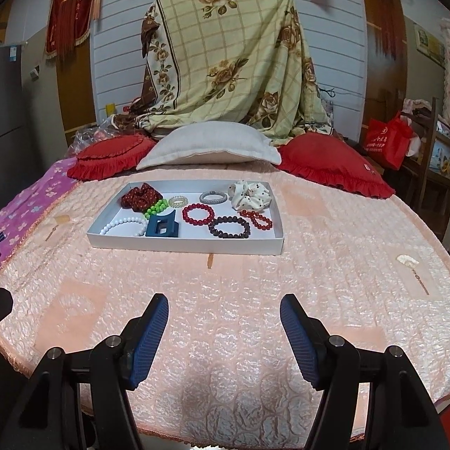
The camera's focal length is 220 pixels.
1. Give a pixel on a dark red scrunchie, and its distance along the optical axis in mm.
(x=141, y=198), 429 mm
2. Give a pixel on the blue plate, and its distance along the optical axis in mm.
blue plate not found
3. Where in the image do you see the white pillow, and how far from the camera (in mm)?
(x=212, y=145), 564 mm
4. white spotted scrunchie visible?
yes
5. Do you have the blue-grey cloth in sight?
no
